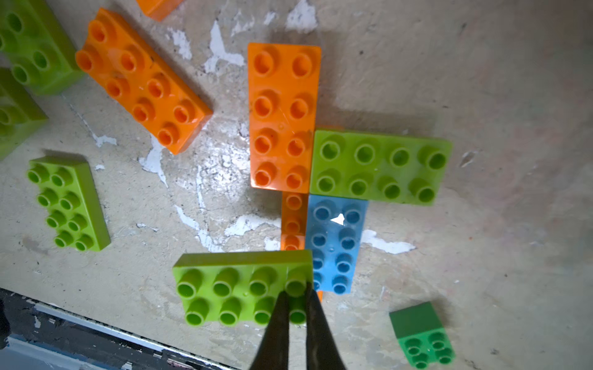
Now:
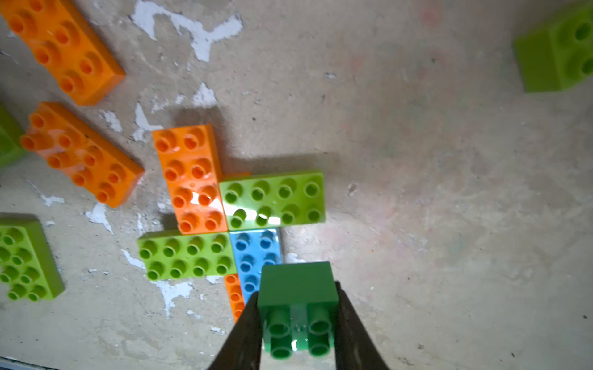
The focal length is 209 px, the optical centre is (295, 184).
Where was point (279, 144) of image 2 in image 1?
[387, 90]
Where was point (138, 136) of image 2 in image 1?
[210, 67]
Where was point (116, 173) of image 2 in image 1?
[185, 110]
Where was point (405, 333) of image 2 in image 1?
[481, 335]
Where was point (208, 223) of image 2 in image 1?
[290, 179]
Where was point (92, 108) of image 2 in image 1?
[158, 25]
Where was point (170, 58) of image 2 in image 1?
out of view
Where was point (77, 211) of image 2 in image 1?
[130, 156]
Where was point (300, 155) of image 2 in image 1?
[411, 108]
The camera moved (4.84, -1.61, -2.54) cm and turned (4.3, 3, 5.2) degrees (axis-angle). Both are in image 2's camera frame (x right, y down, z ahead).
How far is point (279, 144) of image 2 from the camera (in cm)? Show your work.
Match in image 1: (387, 90)
Lens distortion: small, but non-square pixels can throw off triangulation
Depth: about 13.9 cm
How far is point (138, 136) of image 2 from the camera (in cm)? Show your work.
Match in image 1: (210, 67)
Lens distortion: small, but non-square pixels can throw off triangulation
Depth: about 13.9 cm
